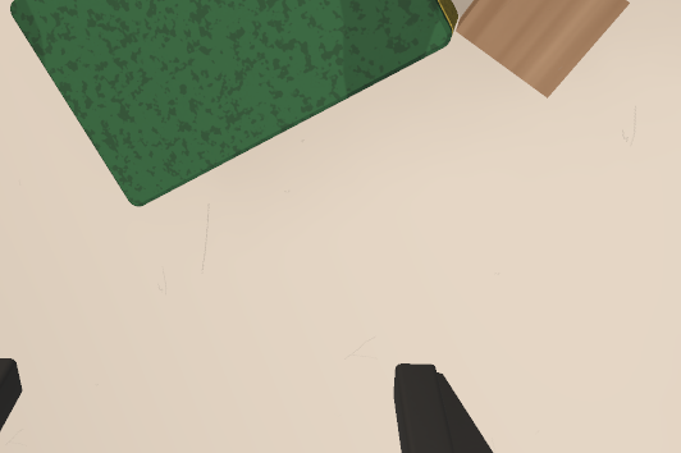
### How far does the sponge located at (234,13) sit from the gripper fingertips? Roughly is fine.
Looks like 0.08 metres.

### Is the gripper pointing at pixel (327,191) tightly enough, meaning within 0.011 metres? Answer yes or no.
no

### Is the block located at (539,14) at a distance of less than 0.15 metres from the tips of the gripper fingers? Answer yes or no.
yes

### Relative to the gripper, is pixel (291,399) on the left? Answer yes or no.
no

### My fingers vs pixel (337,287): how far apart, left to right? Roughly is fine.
Roughly 0.03 metres right for pixel (337,287).

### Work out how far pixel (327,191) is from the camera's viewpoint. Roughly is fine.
I'd say 0.21 metres.

